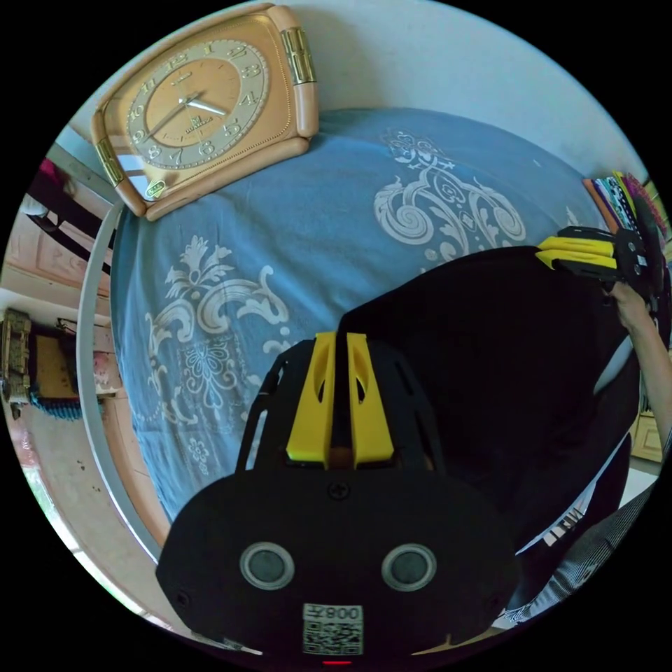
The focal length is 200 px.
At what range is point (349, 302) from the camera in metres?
0.210

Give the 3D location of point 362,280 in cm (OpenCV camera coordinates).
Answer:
(2.8, -6.8, 21.1)

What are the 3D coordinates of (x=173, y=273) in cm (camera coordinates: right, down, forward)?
(-26.1, -10.8, 23.5)

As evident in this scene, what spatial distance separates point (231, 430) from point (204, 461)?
0.268 feet

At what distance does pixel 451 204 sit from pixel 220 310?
34.4 cm

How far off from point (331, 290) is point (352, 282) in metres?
0.025

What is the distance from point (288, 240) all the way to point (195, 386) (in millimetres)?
226

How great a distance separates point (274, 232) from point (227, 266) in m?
0.076

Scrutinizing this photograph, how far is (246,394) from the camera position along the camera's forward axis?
21.3 cm

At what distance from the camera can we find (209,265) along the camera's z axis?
0.755 ft

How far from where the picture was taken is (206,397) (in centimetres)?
21.6

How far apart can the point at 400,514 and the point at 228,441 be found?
0.244m

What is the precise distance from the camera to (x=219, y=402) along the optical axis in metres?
0.214

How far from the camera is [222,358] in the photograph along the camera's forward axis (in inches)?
8.59

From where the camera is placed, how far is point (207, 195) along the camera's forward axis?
0.798ft

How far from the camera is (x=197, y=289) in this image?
22.9cm

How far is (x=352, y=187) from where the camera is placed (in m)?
0.220

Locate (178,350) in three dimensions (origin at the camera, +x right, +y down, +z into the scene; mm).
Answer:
(-227, 12, 225)
